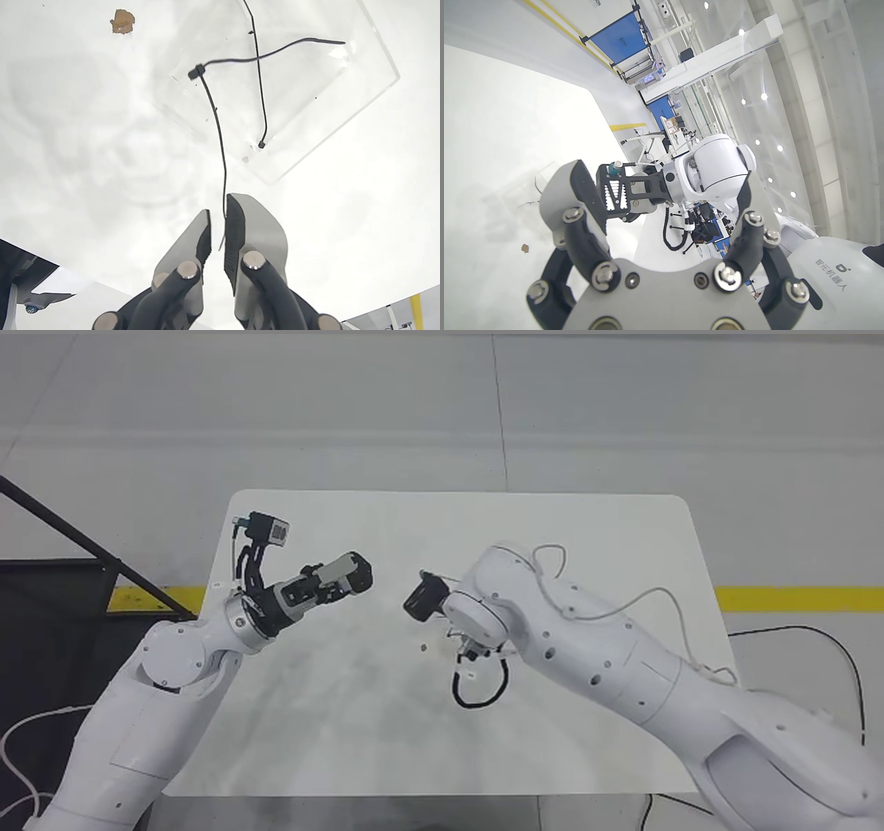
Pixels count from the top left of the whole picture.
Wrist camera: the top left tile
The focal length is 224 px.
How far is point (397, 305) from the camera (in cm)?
208.2
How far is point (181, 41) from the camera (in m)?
0.130
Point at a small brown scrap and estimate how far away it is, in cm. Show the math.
Pixel: (124, 23)
Endpoints: (110, 20), (134, 23)
Size in the image = √((134 - 110)² + (23 - 20)²) = 24 px
Real size ≈ 1.3 cm
Distance from the camera = focal length · real size / size in the image = 224 · 1.3 / 24 = 12.1 cm
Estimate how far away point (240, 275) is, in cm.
8.0
